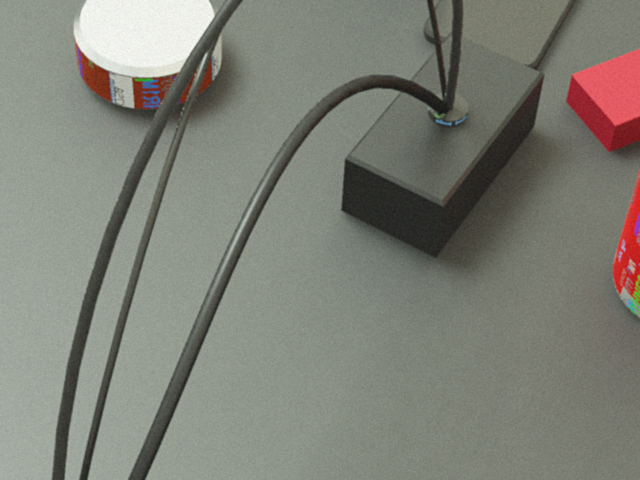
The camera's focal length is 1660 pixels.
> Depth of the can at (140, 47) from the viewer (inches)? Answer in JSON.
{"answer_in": 37.2}
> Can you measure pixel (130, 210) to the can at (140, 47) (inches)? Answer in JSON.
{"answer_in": 3.9}
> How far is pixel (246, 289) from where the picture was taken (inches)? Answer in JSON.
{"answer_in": 34.8}
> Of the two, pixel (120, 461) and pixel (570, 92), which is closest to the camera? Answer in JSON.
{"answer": "pixel (120, 461)"}
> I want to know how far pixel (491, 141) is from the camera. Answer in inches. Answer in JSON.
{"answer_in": 35.3}
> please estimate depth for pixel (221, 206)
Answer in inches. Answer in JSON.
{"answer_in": 36.2}
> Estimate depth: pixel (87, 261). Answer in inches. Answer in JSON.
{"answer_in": 35.1}
